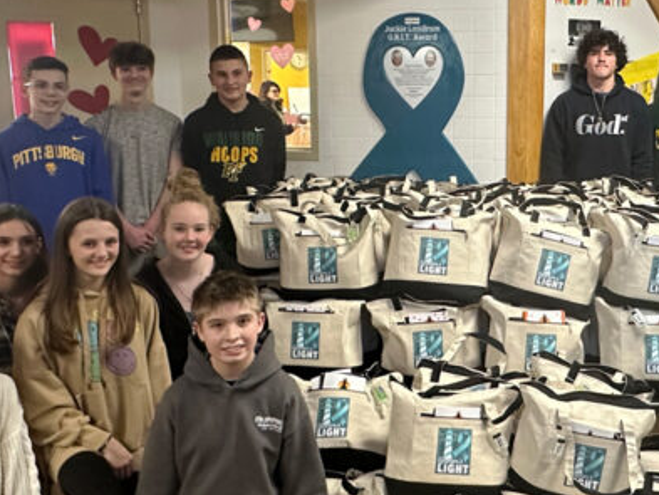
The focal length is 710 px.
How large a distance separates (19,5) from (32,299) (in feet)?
8.55

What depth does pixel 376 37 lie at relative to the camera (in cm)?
419

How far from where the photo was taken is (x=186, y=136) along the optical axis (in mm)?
3354

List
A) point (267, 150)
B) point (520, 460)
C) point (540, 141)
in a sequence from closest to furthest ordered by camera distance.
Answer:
point (520, 460)
point (267, 150)
point (540, 141)

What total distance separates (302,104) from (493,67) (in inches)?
73.0

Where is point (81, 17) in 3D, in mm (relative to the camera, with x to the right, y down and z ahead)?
(-1411, -1344, 4337)

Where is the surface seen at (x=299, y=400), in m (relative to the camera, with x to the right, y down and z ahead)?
(-0.07, 0.39, 1.92)

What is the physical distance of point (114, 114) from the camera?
11.3ft

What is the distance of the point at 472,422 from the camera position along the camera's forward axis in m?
2.02

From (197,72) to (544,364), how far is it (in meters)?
3.26

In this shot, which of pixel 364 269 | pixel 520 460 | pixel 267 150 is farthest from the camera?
pixel 267 150

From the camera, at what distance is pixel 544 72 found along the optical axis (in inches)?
155

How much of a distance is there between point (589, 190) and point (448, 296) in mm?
892

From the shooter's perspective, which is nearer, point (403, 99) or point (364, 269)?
point (364, 269)

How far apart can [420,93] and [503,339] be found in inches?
85.1

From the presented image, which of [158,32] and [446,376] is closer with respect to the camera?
[446,376]

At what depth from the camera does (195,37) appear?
4616mm

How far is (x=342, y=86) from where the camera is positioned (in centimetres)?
436

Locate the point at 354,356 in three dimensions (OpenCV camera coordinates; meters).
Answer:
(0.10, 0.37, 2.46)

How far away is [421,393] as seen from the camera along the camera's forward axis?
2071 mm

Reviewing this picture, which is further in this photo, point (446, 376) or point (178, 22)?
point (178, 22)

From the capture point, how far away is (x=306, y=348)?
2.46 meters

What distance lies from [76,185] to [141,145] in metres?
0.34
